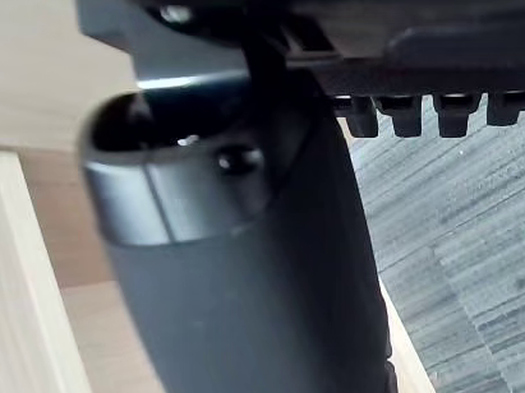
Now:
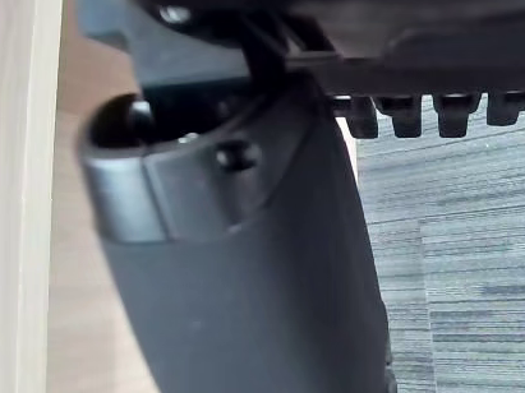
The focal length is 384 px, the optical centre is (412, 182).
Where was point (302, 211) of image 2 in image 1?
on the gripper
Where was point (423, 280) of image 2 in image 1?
[458, 299]
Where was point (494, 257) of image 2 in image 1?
[514, 249]
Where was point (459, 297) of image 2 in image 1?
[498, 301]
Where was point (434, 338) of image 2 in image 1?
[492, 350]
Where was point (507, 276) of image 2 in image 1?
out of view
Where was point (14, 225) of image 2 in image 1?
out of view
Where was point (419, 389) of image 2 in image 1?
out of view
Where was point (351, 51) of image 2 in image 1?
on the gripper
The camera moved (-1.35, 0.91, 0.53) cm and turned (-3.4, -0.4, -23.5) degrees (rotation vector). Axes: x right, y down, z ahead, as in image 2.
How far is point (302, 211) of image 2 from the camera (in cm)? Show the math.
Match in image 1: it moves with the camera, so can't triangulate
Depth by eye ≈ 6.1 cm
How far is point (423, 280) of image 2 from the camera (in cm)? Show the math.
Match in image 1: (458, 299)
Lens distortion: small
With the camera's turn undone = (458, 299) rotated by (3.4, 0.4, 23.5) degrees = (415, 284)
Parallax in x = 415 - 423 = -8 px, too small to triangulate
Depth by eye ≈ 62.3 cm
